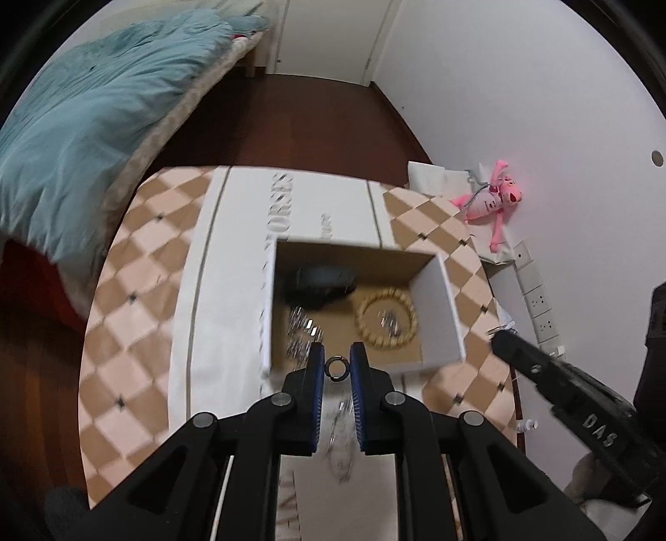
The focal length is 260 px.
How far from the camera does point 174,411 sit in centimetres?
18.8

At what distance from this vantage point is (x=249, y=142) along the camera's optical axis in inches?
41.73

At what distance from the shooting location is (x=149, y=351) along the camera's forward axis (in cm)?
20.6

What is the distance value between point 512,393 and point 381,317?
0.238 metres

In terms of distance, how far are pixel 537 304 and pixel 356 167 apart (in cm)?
97.5

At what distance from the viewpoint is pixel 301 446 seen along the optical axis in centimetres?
6.6

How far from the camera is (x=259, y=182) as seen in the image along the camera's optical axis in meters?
0.345

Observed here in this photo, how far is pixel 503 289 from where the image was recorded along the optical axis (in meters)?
0.802

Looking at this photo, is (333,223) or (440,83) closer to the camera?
(333,223)

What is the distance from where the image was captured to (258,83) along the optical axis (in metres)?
1.466

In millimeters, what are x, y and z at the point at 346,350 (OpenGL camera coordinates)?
(12, -70, -261)

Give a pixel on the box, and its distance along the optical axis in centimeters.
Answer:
(453, 316), 23.1 centimeters

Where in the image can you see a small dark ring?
[336,368]

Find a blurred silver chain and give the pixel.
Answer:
[341,445]

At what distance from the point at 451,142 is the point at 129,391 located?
54.67 inches

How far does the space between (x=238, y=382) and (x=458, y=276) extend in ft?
1.066

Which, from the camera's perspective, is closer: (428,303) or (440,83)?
(428,303)

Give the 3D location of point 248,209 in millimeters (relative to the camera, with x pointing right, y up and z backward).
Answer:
(-115, 98, -317)

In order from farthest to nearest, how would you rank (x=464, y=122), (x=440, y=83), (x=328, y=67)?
(x=328, y=67)
(x=440, y=83)
(x=464, y=122)

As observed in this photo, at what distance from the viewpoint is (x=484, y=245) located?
31.11 inches
